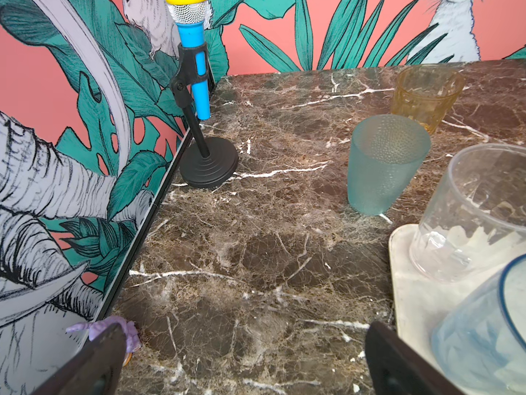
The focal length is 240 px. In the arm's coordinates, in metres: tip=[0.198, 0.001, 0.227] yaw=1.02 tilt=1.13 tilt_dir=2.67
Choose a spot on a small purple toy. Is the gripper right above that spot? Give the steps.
Small purple toy: pixel (91, 326)
Where the gripper would land: (274, 376)
Offset right in the picture: about -0.181 m
Offset up in the picture: about 0.039 m
Picture right, in the arm's axes = (cos(yaw), sin(yaw)) = (cos(1.02), sin(1.02)) = (0.523, 0.852)
Picture up, in the arm's axes = (-sin(yaw), cos(yaw)) = (-0.852, 0.523)
Move = offset right * picture right + offset up * picture up = -0.181 * (0.523, 0.852) + 0.039 * (-0.852, 0.523) = (-0.128, -0.134) m
Target = tip + move = (0.198, 0.001) + (-0.128, -0.134) = (0.070, -0.133) m
Distance to move = sqrt((-0.128)^2 + (-0.134)^2) = 0.185 m
Lined up (within 0.02 m)? 0.185 >= 0.02, so no
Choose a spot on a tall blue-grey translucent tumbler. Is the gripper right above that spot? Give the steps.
Tall blue-grey translucent tumbler: pixel (391, 141)
Where the gripper would land: (274, 376)
Offset right in the picture: about 0.155 m
Offset up in the picture: about 0.194 m
Picture right, in the arm's axes = (cos(yaw), sin(yaw)) = (cos(1.02), sin(1.02)) = (0.523, 0.852)
Picture up, in the arm's axes = (-sin(yaw), cos(yaw)) = (-0.852, 0.523)
Move = offset right * picture right + offset up * picture up = 0.155 * (0.523, 0.852) + 0.194 * (-0.852, 0.523) = (-0.084, 0.234) m
Target = tip + move = (0.198, 0.001) + (-0.084, 0.234) = (0.114, 0.235) m
Distance to move = sqrt((-0.084)^2 + 0.234^2) = 0.249 m
Lined up (within 0.02 m)? 0.249 >= 0.02, so no
